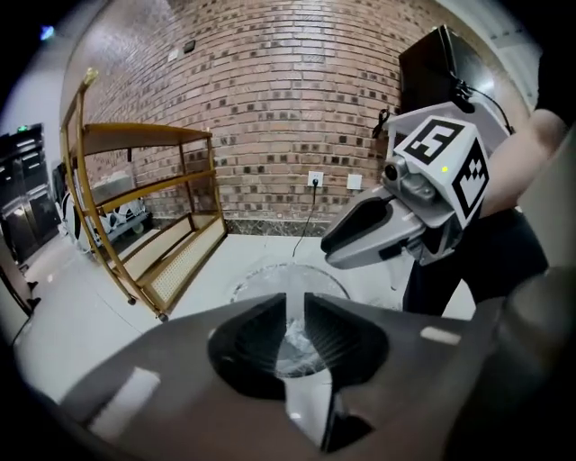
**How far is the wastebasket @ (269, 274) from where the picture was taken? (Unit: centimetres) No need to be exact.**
About 31 centimetres.

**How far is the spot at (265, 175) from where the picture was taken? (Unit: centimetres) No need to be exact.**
About 78 centimetres.

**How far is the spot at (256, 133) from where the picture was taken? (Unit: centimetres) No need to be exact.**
About 66 centimetres.

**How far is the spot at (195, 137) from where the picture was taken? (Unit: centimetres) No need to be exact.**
About 57 centimetres.

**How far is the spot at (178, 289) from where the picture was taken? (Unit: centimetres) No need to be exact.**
About 45 centimetres.

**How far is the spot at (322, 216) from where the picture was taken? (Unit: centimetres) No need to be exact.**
About 88 centimetres.

